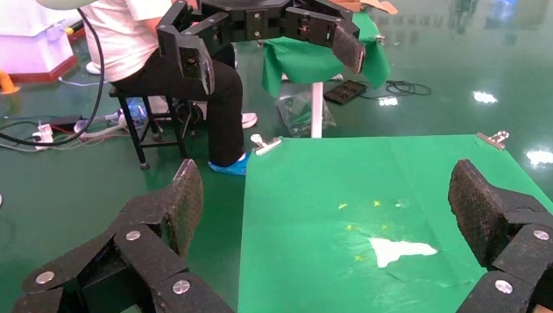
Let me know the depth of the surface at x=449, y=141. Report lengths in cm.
90.8 cm
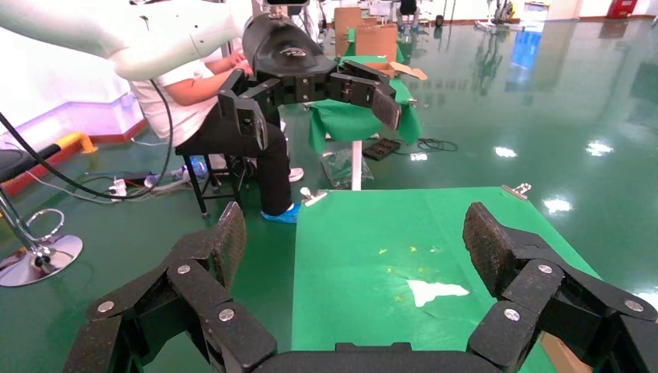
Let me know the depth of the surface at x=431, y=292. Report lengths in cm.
64.0 cm
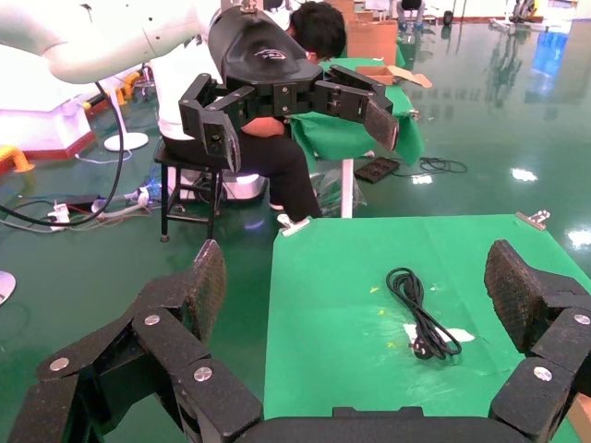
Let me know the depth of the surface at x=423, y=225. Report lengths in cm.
90.0 cm
